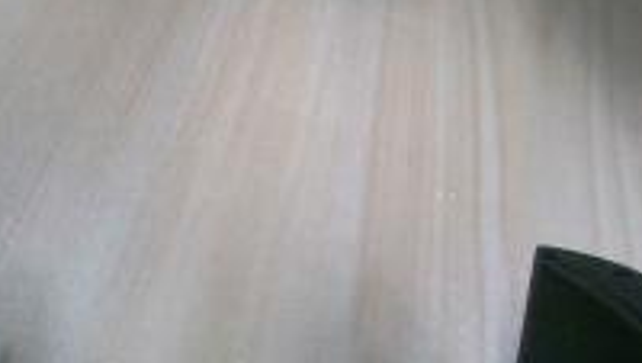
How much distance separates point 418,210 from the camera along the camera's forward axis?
0.442 feet

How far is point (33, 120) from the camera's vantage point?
12.1 centimetres

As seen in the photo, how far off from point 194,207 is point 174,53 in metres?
0.037

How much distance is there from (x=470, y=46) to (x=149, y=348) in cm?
10.2

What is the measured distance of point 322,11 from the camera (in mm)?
160

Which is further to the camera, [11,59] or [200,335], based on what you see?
[11,59]

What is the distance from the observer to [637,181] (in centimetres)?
15.5

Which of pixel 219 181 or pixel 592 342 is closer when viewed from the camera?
pixel 592 342

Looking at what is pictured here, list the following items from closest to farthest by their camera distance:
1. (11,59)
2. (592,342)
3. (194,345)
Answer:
(592,342) < (194,345) < (11,59)

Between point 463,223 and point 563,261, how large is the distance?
0.142 ft

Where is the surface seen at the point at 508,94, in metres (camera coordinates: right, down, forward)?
(0.039, -0.018, 0.160)

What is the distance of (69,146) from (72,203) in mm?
13

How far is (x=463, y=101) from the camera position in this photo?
0.155 m

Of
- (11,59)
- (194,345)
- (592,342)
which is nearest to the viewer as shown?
(592,342)

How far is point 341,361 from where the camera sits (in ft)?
0.367

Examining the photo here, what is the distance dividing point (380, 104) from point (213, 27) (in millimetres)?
38

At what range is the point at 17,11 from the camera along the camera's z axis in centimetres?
13.5

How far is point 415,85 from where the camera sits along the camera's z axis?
0.154 m

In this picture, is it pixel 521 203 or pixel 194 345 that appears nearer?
pixel 194 345

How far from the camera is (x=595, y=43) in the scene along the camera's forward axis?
0.586 feet

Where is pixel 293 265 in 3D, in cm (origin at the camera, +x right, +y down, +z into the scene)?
(-0.5, 1.4, 11.9)

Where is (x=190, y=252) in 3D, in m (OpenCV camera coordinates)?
(-0.022, 0.012, 0.115)
